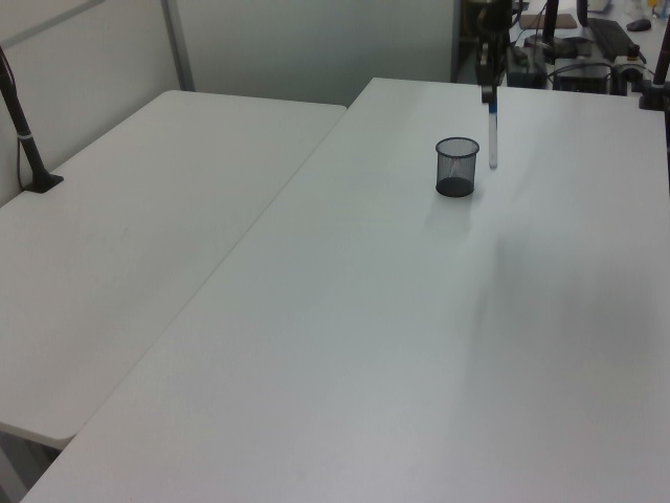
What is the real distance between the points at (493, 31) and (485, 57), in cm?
3.9
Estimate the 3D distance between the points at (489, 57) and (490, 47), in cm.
1.8
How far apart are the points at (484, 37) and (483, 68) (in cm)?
4.8
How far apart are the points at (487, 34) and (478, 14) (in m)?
0.034
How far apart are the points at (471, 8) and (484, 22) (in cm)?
2.9
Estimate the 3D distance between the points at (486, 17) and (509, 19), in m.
0.042
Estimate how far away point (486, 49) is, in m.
1.016
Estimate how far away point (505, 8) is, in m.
0.984
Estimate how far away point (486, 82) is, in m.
1.050
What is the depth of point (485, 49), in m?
1.017
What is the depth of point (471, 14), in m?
0.995
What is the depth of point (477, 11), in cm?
98.5
